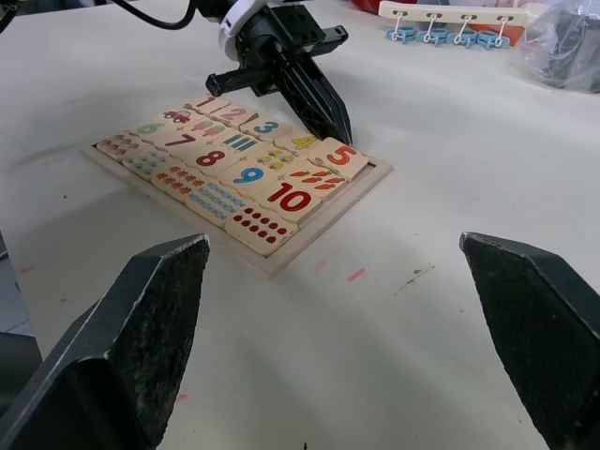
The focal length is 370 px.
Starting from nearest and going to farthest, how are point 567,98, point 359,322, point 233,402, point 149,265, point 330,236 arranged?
1. point 149,265
2. point 233,402
3. point 359,322
4. point 330,236
5. point 567,98

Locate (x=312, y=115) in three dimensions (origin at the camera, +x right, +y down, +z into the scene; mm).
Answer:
(10, -77, 268)

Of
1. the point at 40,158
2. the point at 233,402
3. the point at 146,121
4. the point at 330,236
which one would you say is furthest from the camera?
the point at 146,121

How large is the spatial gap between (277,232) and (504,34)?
425 millimetres

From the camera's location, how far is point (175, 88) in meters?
0.367

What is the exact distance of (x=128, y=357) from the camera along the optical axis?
60 millimetres

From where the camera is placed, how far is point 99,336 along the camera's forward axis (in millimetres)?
58

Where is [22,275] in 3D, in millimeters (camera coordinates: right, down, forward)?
(-146, 29, 190)

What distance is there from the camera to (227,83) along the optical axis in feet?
0.803

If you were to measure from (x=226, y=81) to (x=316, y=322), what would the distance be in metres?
0.170

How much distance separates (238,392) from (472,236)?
106mm

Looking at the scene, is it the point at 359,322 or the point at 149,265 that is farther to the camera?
the point at 359,322

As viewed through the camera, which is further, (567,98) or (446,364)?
(567,98)

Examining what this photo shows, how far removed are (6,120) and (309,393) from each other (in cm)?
35.9

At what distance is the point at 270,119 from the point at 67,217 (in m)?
0.168

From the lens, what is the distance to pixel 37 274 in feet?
0.625

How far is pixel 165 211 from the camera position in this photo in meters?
0.225

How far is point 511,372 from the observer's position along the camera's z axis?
0.263 ft

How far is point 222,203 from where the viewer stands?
0.225 meters

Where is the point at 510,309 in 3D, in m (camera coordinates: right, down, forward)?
(0.047, 0.020, 0.080)

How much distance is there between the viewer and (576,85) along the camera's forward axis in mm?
341

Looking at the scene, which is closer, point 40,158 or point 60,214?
point 60,214

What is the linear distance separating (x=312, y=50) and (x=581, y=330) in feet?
0.826
